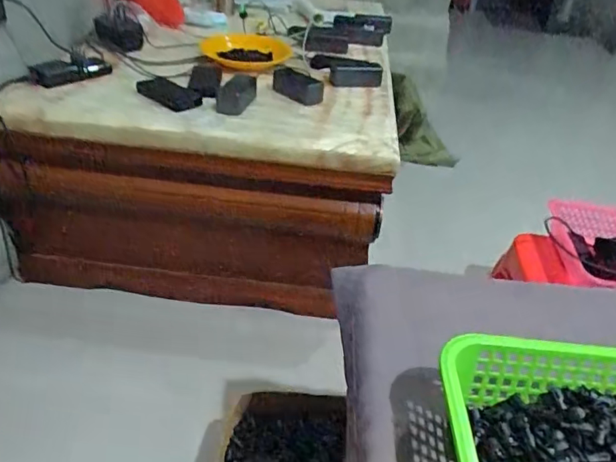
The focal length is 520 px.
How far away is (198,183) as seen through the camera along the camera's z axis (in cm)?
109.8

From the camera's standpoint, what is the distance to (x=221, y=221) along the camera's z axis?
1141mm

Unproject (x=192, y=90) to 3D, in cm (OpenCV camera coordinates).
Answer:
(-26.3, -32.1, 118.9)

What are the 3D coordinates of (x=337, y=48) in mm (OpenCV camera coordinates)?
(87, -532, 1520)

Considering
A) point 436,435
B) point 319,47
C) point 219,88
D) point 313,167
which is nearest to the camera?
point 436,435

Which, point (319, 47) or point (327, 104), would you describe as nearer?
point (327, 104)

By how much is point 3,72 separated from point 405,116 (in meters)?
1.190

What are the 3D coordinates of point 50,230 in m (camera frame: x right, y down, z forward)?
(-0.591, -0.001, 1.196)

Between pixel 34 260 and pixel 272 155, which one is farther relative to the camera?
pixel 34 260

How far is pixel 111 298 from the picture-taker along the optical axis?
1.279 metres

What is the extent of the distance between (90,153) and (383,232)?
1.433 metres

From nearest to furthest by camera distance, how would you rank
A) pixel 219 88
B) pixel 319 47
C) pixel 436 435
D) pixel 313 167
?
pixel 436 435 → pixel 313 167 → pixel 219 88 → pixel 319 47

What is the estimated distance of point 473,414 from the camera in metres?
0.459

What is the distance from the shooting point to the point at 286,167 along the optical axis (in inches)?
41.02

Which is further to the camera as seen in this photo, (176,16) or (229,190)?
(176,16)

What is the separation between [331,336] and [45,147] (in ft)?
2.450

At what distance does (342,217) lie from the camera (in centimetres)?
108.9

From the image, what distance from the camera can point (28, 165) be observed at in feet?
3.575

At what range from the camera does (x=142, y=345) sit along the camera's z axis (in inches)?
43.53

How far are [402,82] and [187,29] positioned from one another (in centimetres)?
82.8

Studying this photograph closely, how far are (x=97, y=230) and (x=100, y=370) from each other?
1.026ft

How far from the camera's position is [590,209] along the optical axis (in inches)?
46.86

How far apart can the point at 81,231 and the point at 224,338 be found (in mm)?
407
